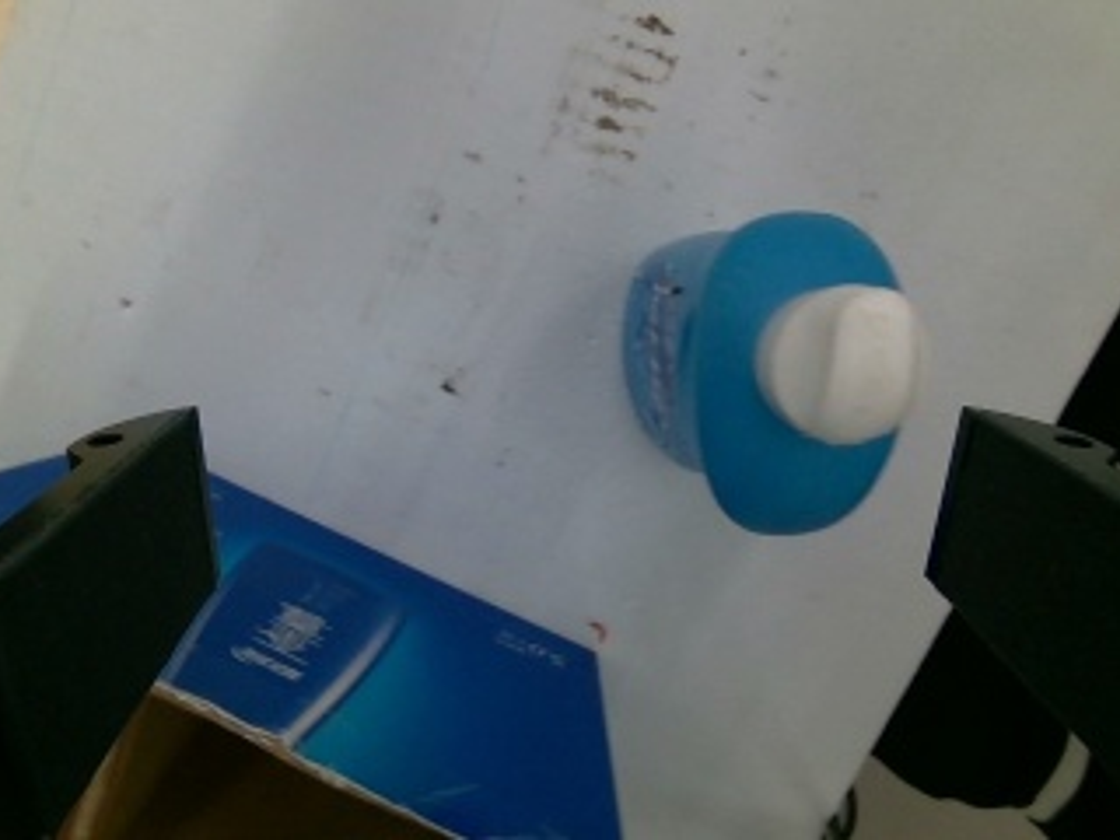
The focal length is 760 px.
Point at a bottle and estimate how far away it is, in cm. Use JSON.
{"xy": [785, 369], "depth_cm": 15.9}
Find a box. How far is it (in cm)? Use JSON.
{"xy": [376, 684], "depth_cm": 25.2}
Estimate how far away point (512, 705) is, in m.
0.279
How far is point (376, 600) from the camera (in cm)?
31.1
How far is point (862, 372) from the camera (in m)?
0.147
